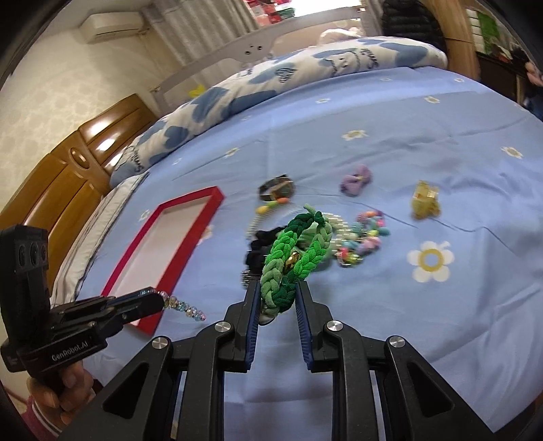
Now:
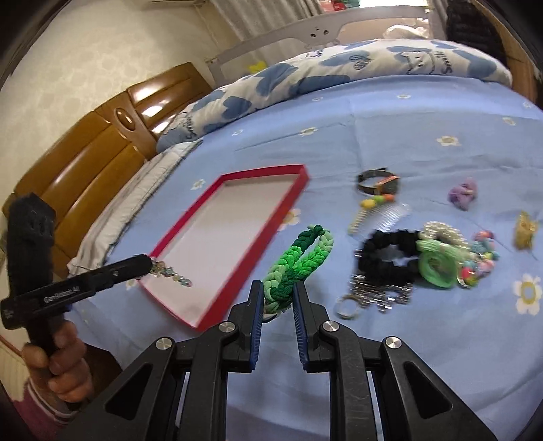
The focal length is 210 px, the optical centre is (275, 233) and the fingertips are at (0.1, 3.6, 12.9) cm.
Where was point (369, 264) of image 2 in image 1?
[251, 259]
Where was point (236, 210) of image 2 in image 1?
[170, 233]
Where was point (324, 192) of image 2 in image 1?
[233, 207]
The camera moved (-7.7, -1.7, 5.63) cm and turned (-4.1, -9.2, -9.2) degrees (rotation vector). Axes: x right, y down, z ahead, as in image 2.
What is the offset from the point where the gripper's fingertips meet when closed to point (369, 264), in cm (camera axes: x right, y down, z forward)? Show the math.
Match in image 1: (251, 259)
Lens distortion: too large to triangulate
Estimated depth: about 17.3 cm
Right of the camera: about 8.4 cm
Down from the camera: about 2.8 cm
From the fingertips = (right, down, depth) - fingertips = (8.4, 2.8, 17.3) - (0.1, 3.6, 12.9) = (8.3, -0.8, 4.4) cm
Between the fingers? no
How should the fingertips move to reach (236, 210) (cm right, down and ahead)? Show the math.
Match in image 1: (170, 233)
Lens distortion: too large to triangulate
Estimated depth: about 36.0 cm
Right of the camera: about -6.9 cm
Down from the camera: about -4.0 cm
From the fingertips = (right, down, depth) - fingertips = (-6.9, -4.0, 36.0) - (0.1, 3.6, 12.9) = (-7.0, -7.6, 23.1) cm
Between the fingers? no
